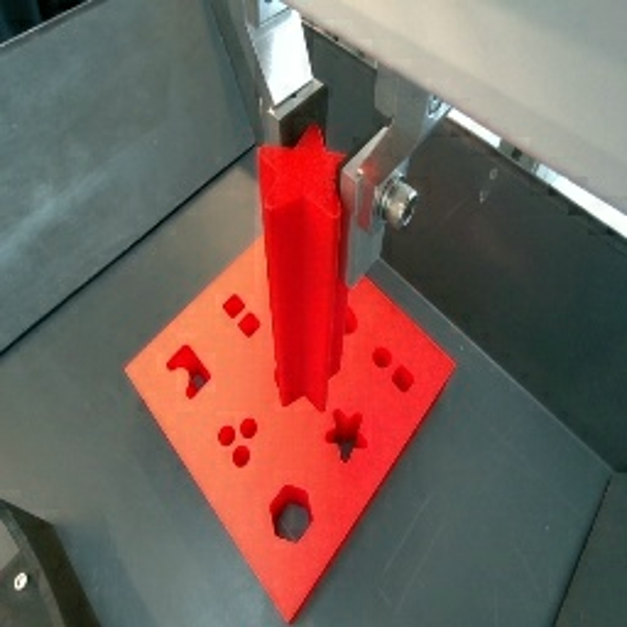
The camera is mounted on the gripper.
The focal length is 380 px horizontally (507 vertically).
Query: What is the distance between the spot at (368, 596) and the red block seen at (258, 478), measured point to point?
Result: Roughly 125 mm in a straight line.
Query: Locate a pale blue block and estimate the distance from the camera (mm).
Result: I can't spot any pale blue block.
